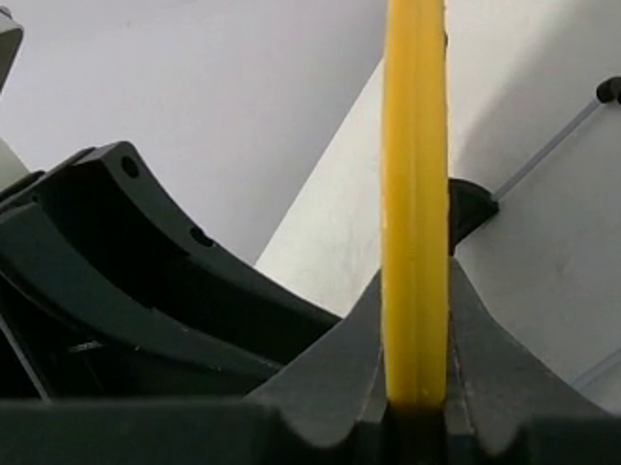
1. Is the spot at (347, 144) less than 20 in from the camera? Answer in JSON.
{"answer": false}
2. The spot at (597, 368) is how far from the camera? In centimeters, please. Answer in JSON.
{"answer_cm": 28.8}
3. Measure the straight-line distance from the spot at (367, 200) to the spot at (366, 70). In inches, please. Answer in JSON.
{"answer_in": 10.3}
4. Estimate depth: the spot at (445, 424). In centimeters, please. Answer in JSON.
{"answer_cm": 7.9}
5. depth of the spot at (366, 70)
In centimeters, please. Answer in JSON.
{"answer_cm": 83.2}
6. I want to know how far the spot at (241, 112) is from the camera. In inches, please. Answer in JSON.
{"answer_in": 32.8}
